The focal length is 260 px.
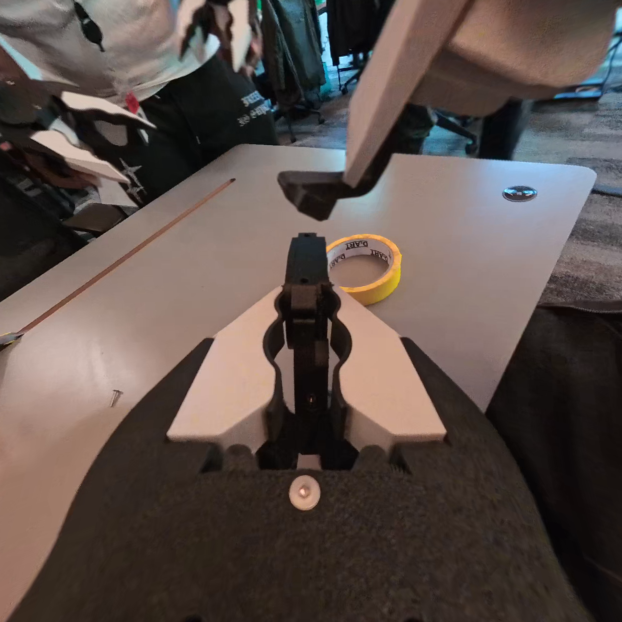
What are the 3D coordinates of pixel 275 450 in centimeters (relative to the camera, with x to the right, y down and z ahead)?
(-2.5, 9.9, 18.6)

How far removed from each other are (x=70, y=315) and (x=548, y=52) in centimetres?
57.9

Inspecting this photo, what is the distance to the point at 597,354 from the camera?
20.1 cm

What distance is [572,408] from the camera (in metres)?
0.188

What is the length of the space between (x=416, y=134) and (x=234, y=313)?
1.666 meters

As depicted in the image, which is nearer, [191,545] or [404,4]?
[191,545]

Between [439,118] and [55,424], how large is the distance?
7.208 feet

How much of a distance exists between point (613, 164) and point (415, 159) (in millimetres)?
1574

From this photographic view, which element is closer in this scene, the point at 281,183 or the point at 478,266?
the point at 281,183

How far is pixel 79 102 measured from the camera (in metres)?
0.325

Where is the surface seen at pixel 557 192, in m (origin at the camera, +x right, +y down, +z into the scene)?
(0.296, -0.142, 0.314)

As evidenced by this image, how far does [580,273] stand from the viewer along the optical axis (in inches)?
37.72

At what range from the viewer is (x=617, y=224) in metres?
1.042

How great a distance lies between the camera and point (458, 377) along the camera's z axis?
218mm

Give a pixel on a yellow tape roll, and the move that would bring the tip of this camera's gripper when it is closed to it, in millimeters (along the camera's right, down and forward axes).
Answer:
(370, 269), offset (72, -36, 163)

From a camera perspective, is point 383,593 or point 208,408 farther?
point 208,408

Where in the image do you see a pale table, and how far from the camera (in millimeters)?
[454, 336], 239 millimeters

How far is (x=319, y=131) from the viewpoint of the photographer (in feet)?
8.104

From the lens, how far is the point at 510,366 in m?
0.222

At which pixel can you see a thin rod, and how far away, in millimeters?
(127, 255), 495 millimeters
